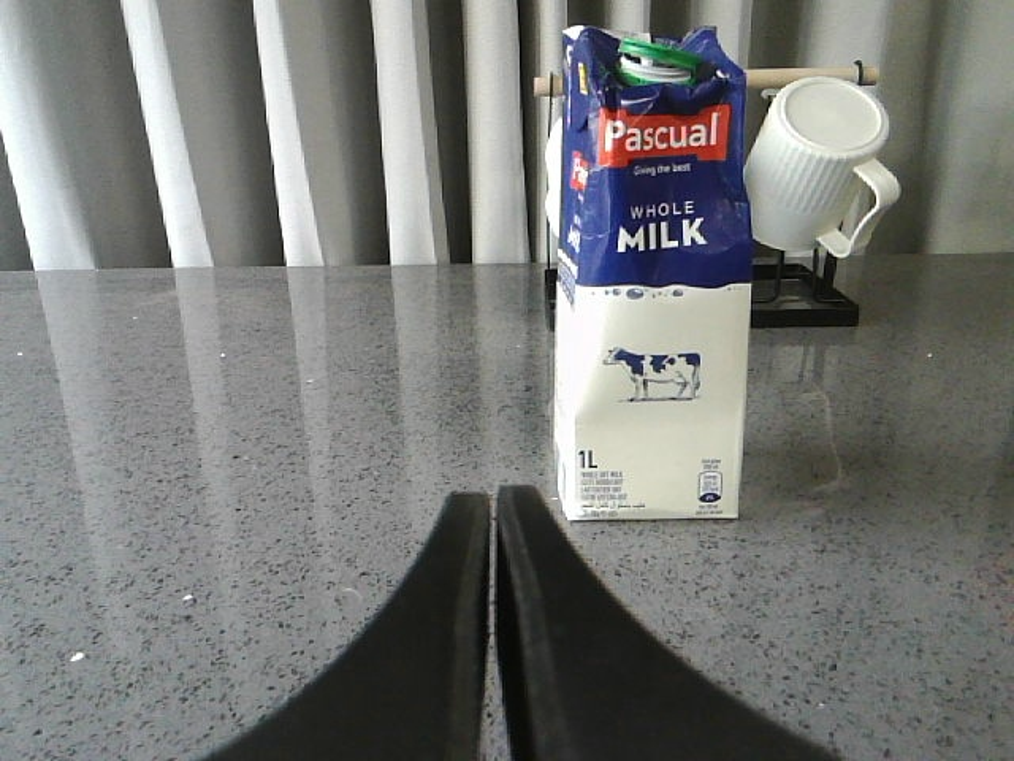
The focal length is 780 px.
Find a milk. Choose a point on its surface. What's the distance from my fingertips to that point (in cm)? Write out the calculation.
Where the fingertips would meet: at (503, 570), depth ≈ 11.6 cm
Milk: at (653, 286), depth ≈ 29.2 cm
Forward = object depth - fingertip depth = 29.2 - 11.6 = 17.6 cm
Right of the fingertips ≈ 5.5 cm
Down from the fingertips ≈ -5.6 cm
Straight-line distance = sqrt(forward^2 + right^2 + down^2) = sqrt(17.6^2 + 5.5^2 + (-5.6)^2) = 19.3 cm
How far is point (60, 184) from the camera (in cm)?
76.1
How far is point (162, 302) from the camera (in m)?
0.672
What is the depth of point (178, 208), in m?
0.768
